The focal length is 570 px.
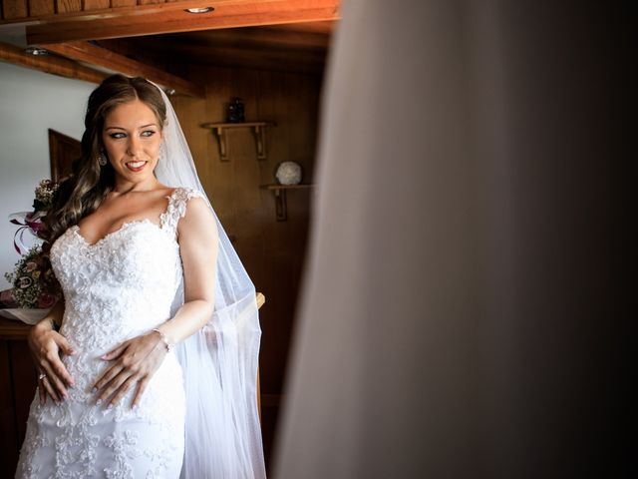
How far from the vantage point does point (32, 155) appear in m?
4.26

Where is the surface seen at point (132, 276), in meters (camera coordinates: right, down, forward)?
(-0.51, 0.10, 1.54)

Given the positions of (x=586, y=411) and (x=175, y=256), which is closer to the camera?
(x=586, y=411)

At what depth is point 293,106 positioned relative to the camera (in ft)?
17.4

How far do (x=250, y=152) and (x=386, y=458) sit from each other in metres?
5.18

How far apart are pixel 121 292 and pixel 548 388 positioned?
1365mm

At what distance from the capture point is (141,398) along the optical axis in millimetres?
1497

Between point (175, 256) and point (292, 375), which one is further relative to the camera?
point (175, 256)

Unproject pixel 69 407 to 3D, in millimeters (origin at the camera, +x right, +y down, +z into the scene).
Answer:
(-673, 453, 1524)

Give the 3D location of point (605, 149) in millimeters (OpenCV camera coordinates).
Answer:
(183, -58, 361)

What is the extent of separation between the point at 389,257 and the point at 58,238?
5.13 feet

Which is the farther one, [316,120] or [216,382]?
[316,120]

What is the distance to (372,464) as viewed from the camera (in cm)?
42

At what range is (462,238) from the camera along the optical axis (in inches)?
15.5

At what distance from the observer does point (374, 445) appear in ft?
1.36

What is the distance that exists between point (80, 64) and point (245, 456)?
307 centimetres

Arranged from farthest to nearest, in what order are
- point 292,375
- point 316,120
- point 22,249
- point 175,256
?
point 316,120
point 22,249
point 175,256
point 292,375

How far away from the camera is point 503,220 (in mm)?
382

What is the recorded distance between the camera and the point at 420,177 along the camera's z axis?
1.31 ft

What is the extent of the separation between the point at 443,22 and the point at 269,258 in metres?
5.12

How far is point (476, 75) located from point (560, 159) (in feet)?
0.26

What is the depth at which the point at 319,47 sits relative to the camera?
3916mm

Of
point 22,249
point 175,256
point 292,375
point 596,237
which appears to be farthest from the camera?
point 22,249
